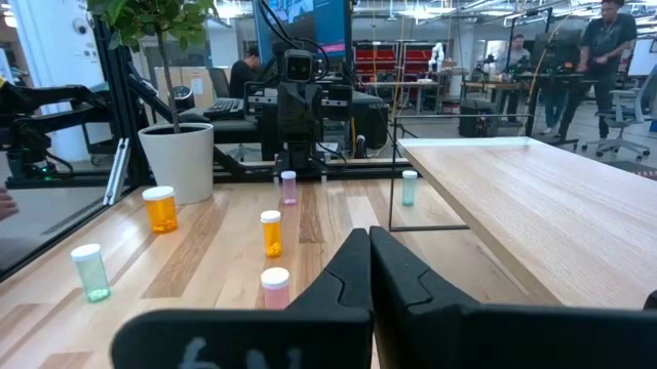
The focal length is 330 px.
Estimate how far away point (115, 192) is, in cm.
65.6
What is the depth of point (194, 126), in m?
0.684
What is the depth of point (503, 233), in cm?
20.8
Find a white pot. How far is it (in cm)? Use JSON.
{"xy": [179, 153], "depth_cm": 59.4}
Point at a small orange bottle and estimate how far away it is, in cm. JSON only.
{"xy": [158, 195], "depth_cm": 50.8}
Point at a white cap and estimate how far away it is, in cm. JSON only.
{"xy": [274, 277], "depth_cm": 30.9}
